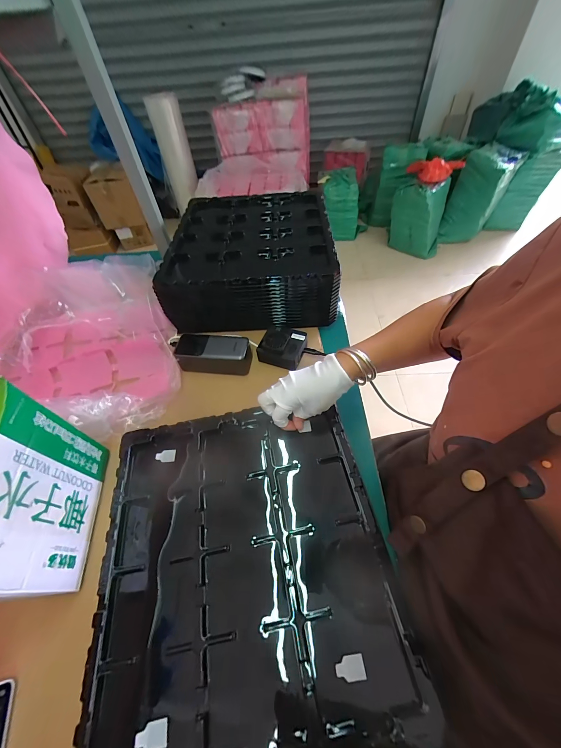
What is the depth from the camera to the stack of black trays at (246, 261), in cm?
63.8
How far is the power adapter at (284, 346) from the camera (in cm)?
51.7
